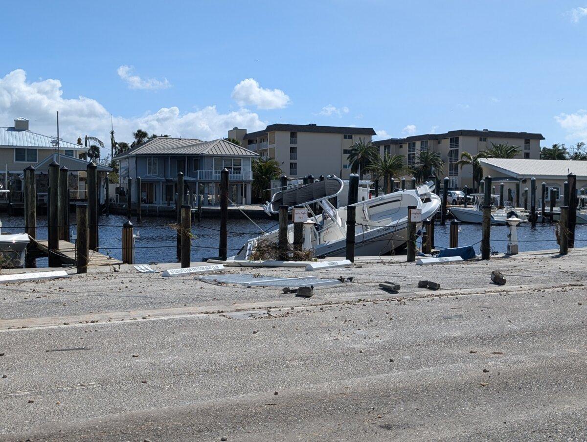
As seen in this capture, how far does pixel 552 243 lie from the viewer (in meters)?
40.4

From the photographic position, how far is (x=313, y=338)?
8.29m

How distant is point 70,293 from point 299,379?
21.5 feet

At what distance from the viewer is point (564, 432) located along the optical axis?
206 inches

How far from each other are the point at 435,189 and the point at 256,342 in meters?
55.5

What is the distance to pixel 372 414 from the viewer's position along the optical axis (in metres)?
5.62

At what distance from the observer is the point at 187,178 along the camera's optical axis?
221ft

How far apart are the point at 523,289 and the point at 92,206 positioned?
15.5 m

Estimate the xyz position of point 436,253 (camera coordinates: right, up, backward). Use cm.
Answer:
(532, -121, -2400)

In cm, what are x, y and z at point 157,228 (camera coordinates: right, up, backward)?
(-1035, -54, -4888)

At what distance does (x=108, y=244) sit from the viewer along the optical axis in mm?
35844

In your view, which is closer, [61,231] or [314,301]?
[314,301]

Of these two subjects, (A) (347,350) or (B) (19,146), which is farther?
(B) (19,146)

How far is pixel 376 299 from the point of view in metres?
11.2

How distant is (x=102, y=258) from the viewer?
1856 centimetres

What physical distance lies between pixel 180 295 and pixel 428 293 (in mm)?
4601

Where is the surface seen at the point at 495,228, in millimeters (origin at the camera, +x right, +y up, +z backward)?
(15922, -560, -50781)

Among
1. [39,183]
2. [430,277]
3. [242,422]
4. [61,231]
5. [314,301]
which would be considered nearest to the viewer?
[242,422]

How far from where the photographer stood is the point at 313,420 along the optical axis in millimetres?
5461

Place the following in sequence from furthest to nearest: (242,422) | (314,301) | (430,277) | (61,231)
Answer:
(61,231) → (430,277) → (314,301) → (242,422)

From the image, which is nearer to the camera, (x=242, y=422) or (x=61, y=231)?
(x=242, y=422)

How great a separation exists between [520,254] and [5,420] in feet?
60.6

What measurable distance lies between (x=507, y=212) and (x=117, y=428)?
5336cm
